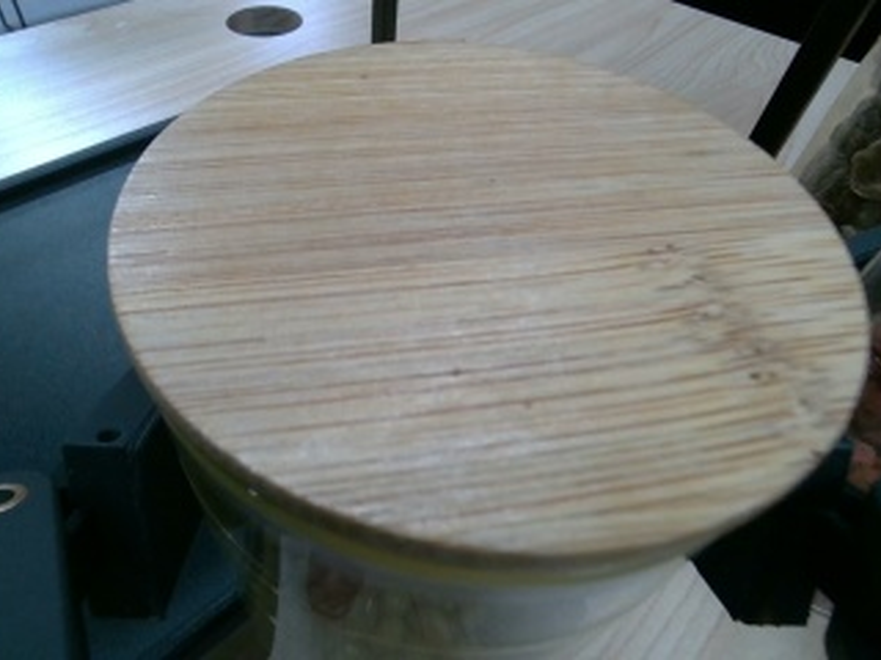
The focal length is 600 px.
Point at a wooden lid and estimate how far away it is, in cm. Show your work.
Location: (488, 306)
Opposite edges: (111, 260), (865, 354)
Span in the image = √((865 − 111)² + (354 − 260)²) = 760 px
Physical span ≈ 7.9 cm
Distance from the camera = focal length × physical span ÷ span in the image = 600 × 7.9 ÷ 760 = 6.2 cm
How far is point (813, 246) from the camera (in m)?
0.070
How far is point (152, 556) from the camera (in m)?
0.072
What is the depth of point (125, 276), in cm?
6.3
